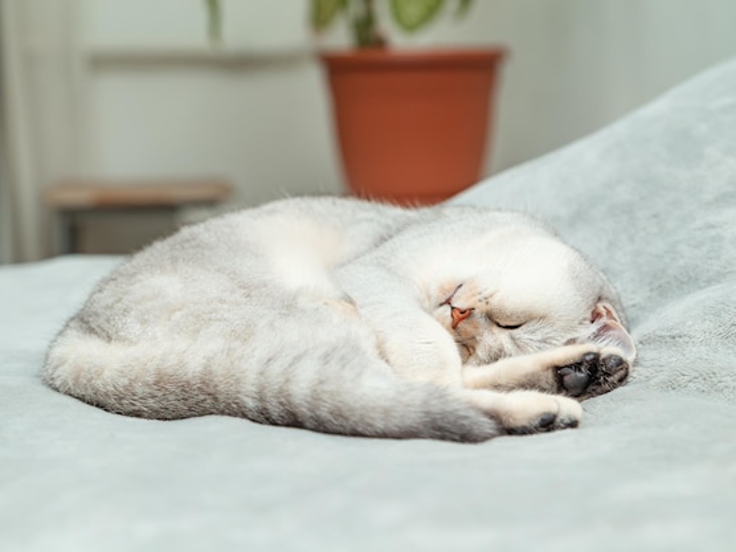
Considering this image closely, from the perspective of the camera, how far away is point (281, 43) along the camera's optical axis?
443cm

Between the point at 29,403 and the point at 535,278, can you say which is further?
the point at 535,278

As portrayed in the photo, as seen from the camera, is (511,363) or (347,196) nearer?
(511,363)

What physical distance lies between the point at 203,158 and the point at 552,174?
273 centimetres

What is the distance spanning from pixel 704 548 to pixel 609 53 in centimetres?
340

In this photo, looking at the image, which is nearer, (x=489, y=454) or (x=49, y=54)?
(x=489, y=454)

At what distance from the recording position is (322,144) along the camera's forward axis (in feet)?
15.1

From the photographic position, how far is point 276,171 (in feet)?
15.0

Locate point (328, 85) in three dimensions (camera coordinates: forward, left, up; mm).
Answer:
(3910, 140, 686)

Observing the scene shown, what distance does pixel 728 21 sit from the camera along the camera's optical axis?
3.25 meters

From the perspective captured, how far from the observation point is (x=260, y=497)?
921 mm

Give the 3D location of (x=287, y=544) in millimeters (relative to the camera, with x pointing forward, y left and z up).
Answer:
(843, 62, -208)

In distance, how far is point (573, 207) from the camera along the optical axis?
187 centimetres

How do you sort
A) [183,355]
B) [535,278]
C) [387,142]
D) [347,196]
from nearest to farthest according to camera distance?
[183,355], [535,278], [347,196], [387,142]

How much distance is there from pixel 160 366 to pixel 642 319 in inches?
29.3

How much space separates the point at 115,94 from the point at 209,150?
433 millimetres

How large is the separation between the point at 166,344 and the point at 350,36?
10.9 ft

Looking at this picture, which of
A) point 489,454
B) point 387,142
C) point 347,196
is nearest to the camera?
point 489,454

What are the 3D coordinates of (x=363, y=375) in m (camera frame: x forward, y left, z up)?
(1.10, 0.00, -0.10)

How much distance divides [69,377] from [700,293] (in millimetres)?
861

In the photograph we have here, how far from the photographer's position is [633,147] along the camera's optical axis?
1.90 m

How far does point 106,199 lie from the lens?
3.86m

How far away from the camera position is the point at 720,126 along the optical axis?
1826mm
